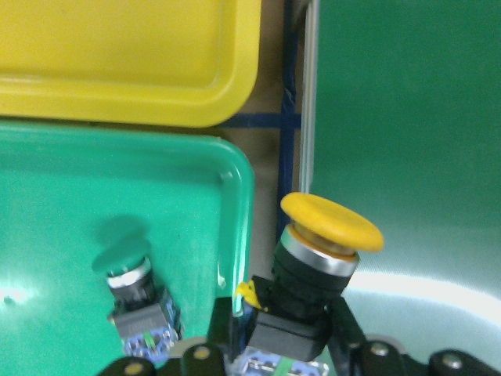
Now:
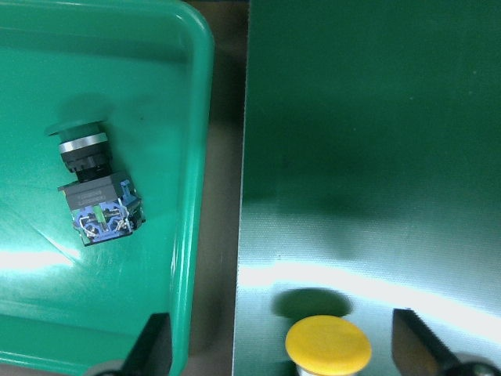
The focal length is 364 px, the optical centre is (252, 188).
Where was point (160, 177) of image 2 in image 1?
[198, 288]
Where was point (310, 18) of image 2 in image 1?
[360, 184]
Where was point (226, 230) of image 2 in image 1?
hidden
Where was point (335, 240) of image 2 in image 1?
hidden
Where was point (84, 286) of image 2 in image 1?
out of view
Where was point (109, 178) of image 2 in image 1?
[158, 305]
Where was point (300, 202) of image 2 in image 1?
hidden
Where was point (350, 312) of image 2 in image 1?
out of view
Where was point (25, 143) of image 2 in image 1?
[58, 265]
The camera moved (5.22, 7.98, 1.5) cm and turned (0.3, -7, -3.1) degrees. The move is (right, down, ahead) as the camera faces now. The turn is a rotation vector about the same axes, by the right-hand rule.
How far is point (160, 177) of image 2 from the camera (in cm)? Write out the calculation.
Match in image 1: (198, 288)
Lens distortion: small
Corrected for the turn = (198, 288) rotated by (-0.3, 7, 3.1) degrees = (237, 287)
Parallax in y = 287 - 177 = 110 px
Pixels from centre = 287 - 188 = 99 px
Depth = (focal length * move down - pixels from centre * move ahead) / parallax = (364 * 7.98 - 99 * 1.5) / 110 = (2904.72 - 148.5) / 110 = 2756.22 / 110 = 25.1 cm
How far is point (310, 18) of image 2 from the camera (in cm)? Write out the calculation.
Match in image 1: (360, 184)
Lens distortion: small
Corrected for the turn = (360, 184) rotated by (-0.3, 7, 3.1) degrees = (410, 193)
Parallax in y = 193 - 18 = 175 px
Pixels from centre = 193 - 188 = 5 px
Depth = (focal length * move down - pixels from centre * move ahead) / parallax = (364 * 7.98 - 5 * 1.5) / 175 = (2904.72 - 7.5) / 175 = 2897.22 / 175 = 16.6 cm
